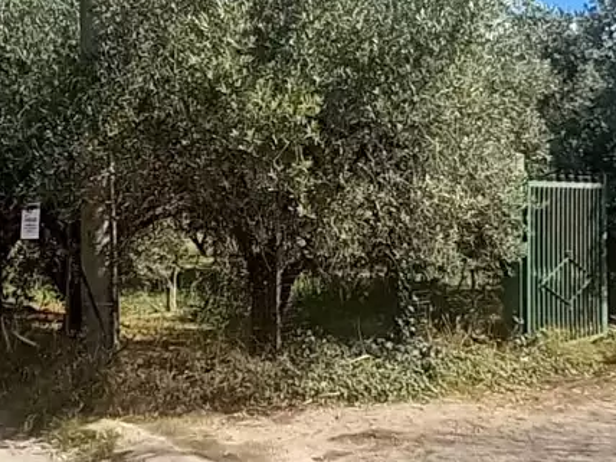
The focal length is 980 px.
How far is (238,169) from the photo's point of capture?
8791 millimetres

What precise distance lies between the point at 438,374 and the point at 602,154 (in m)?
5.35

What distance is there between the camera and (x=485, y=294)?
11.9 metres

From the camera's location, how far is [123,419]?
861 centimetres

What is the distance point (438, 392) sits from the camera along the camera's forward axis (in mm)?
9599

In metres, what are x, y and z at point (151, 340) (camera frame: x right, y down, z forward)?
(-1.86, 1.30, 11.58)

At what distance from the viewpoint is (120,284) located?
10.6 meters

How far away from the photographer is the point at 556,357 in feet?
36.3

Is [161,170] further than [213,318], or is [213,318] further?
[213,318]

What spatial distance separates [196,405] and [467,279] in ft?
13.1

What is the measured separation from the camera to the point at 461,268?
1101 centimetres

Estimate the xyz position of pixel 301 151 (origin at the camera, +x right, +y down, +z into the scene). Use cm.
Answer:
(-6, -72, 880)

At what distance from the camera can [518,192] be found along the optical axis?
1085cm

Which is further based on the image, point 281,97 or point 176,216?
point 176,216

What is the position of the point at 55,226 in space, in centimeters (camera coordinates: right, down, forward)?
(-313, -5, 1195)

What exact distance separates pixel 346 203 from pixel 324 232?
0.37 m

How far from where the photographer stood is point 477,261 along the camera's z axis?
11.2 metres

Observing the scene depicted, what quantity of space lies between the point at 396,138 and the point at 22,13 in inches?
166

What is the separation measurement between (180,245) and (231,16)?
127 inches

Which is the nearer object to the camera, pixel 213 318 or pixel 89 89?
pixel 89 89

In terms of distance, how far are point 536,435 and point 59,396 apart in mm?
4288
